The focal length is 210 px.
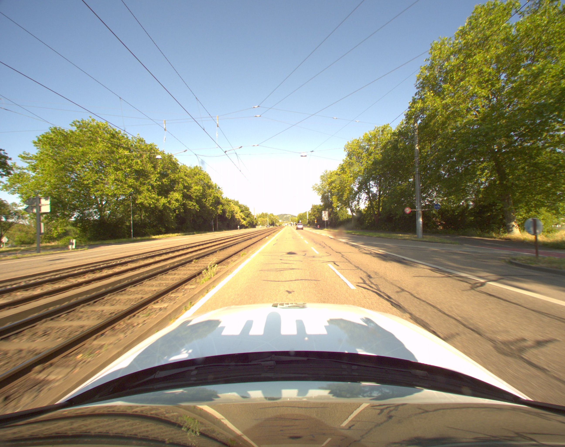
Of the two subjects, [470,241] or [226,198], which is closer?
[470,241]

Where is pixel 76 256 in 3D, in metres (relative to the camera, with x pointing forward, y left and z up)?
(13.79, 13.69, -2.21)

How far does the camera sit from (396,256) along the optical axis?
9402 mm

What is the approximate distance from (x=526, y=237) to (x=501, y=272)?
15.2 m

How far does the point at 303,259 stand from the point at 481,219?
25.1m

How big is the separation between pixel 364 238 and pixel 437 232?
1101cm

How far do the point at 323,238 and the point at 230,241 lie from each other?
962 centimetres

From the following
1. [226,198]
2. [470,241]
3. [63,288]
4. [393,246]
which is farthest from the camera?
[226,198]

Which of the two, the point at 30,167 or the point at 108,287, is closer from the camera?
the point at 108,287

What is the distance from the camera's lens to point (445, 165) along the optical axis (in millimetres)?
22024

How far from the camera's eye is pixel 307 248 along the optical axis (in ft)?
43.5

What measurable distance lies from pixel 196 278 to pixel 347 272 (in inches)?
183

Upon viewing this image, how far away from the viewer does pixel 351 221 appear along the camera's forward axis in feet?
172

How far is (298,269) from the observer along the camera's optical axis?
284 inches

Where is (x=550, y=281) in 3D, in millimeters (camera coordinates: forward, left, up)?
(5170, -6452, -1439)

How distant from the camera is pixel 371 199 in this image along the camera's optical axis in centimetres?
3513

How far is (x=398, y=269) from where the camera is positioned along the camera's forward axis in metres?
6.85

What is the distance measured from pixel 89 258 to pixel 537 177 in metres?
30.2

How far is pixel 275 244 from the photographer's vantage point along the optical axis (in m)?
16.2

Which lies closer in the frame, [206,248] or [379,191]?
[206,248]

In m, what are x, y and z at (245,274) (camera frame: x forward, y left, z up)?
(6.65, 1.29, -1.60)

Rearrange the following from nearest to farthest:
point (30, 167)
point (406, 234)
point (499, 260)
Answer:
point (499, 260) → point (406, 234) → point (30, 167)

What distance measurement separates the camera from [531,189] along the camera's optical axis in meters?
15.8
